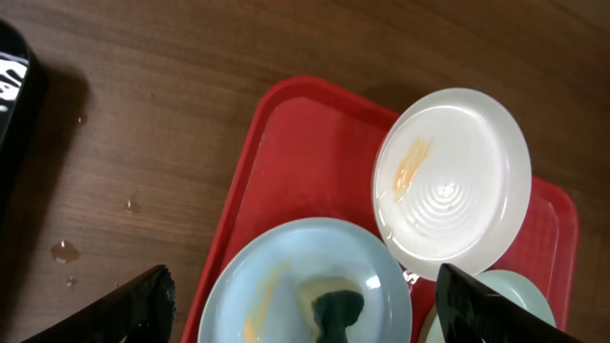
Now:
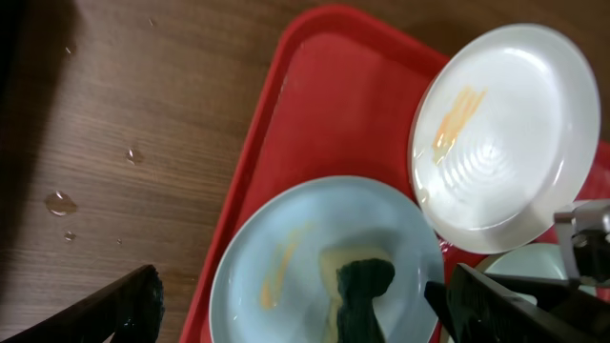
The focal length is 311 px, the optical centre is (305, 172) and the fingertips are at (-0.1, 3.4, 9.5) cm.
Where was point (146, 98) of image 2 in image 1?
[143, 157]
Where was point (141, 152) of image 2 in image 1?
[138, 203]
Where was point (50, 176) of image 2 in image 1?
[57, 227]
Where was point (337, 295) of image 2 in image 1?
[315, 326]
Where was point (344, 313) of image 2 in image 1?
[322, 341]
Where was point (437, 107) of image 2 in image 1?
[393, 154]
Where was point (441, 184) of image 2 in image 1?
[403, 221]
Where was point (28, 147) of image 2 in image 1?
[38, 203]
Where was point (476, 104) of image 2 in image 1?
[426, 150]
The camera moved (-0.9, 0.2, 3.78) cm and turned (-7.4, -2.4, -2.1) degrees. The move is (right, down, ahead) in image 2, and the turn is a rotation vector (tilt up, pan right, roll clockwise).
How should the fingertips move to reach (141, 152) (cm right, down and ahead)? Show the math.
Same point in image 1: (138, 203)
Lens distortion: small
Without the rotation = (138, 203) rotated by (7.4, 2.4, 2.1) degrees = (155, 157)
Disparity in x = 155 − 141 = 14 px
Pixels from centre = 155 − 305 = -150 px
Depth = (focal length × move right − pixels from centre × move ahead) ÷ disparity = (311 × (-0.9) − (-150) × 3.78) ÷ 14 = (-279.9 − (-567)) ÷ 14 = 287.1 ÷ 14 = 20.5 cm
Right of the camera = (x − centre x) × depth ÷ focal length = (141 − 305) × 20.5 ÷ 311 = -10.8 cm
Down from the camera = (y − centre y) × depth ÷ focal length = (152 − 172) × 20.5 ÷ 311 = -1.3 cm
From the fingertips = (right, down, depth) − fingertips = (-10.8, -1.3, 20.5) − (-0.1, 3.4, 9.5) = (-10.7, -4.7, 11.0) cm
Between the fingers? no
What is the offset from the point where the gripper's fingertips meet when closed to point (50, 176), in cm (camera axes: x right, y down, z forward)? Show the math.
Same point in image 1: (57, 227)
Lens distortion: small
Without the rotation = (57, 227) rotated by (7.4, 2.4, 2.1) degrees = (79, 177)
Disparity in x = 79 − 50 = 29 px
Pixels from centre = 79 − 305 = -226 px
Depth = (focal length × move right − pixels from centre × move ahead) ÷ disparity = (311 × (-0.9) − (-226) × 3.78) ÷ 29 = (-279.9 − (-854.28)) ÷ 29 = 574.38 ÷ 29 = 19.8 cm
Right of the camera ≈ -16.5 cm
Down from the camera ≈ 0.3 cm
From the fingertips = (right, down, depth) − fingertips = (-16.5, 0.3, 19.8) − (-0.1, 3.4, 9.5) = (-16.4, -3.1, 10.3) cm
Between the fingers? no
